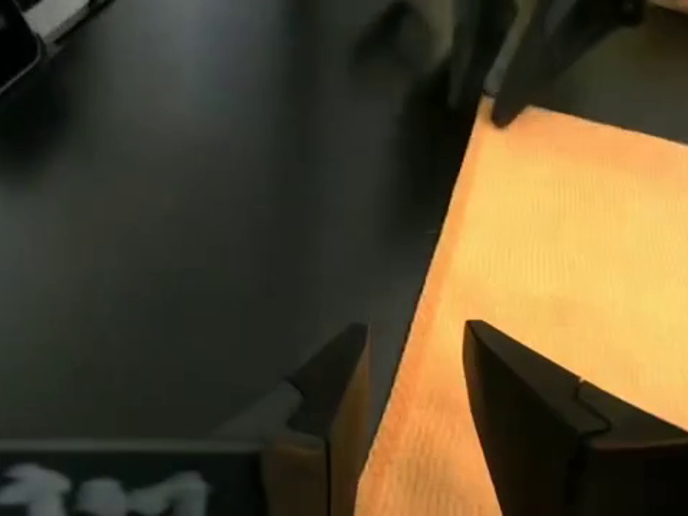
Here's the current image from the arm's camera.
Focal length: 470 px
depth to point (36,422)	123 millimeters
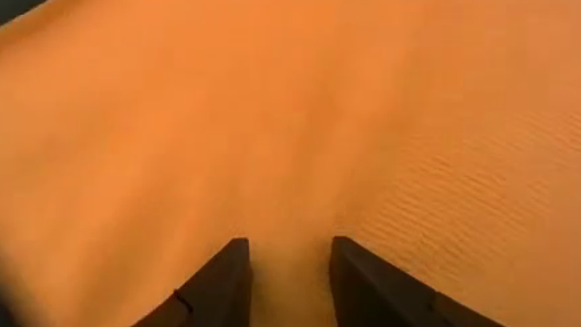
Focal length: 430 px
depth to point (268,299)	109 millimeters
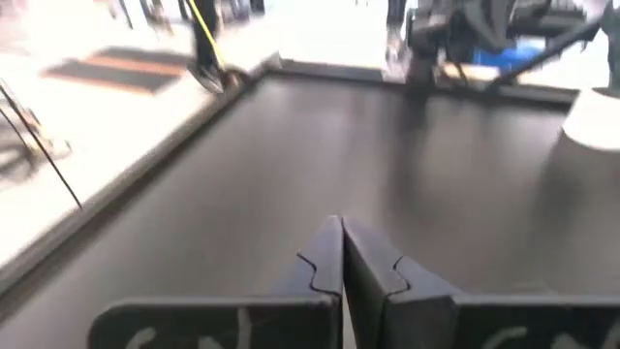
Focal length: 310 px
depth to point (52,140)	2120 millimeters
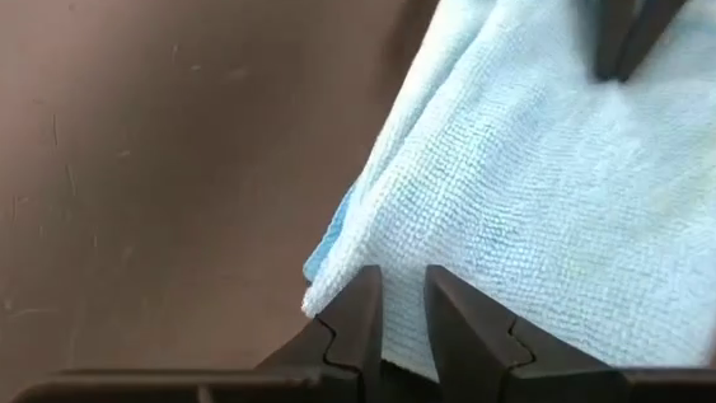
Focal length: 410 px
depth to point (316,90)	152 millimeters
